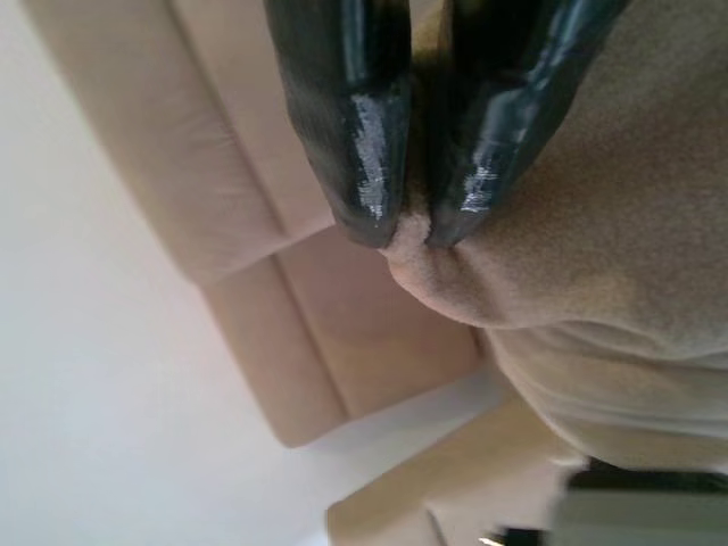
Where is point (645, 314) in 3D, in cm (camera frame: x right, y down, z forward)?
(5.9, 0.7, 9.4)

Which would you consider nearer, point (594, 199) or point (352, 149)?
point (352, 149)

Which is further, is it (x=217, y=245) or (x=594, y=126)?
(x=217, y=245)

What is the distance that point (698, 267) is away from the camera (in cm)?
8.9

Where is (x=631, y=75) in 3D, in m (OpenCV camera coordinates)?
(0.049, -0.037, 0.082)

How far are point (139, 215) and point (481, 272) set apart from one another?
114.9 cm

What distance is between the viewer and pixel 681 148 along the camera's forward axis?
84 millimetres

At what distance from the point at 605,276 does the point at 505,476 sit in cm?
91.3

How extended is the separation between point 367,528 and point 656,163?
3.142 feet

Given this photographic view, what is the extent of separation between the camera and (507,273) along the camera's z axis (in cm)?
10.0

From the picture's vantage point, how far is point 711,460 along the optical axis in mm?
133

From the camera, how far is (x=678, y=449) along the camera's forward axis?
134 millimetres

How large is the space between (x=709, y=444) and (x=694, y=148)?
9.4 centimetres

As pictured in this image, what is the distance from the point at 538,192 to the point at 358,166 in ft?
0.16

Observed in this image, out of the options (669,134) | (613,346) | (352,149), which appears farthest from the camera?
(613,346)

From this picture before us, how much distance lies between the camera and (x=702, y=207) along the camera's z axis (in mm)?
86

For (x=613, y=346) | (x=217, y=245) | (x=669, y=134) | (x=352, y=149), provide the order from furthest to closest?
(x=217, y=245), (x=613, y=346), (x=669, y=134), (x=352, y=149)

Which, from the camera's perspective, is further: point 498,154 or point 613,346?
point 613,346

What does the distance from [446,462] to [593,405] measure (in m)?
0.88

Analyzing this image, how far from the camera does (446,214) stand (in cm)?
7.7

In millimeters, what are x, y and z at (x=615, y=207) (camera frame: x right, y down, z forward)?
(51, -14, 91)

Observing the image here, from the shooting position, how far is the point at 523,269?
98 mm

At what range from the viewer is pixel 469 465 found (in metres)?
0.91
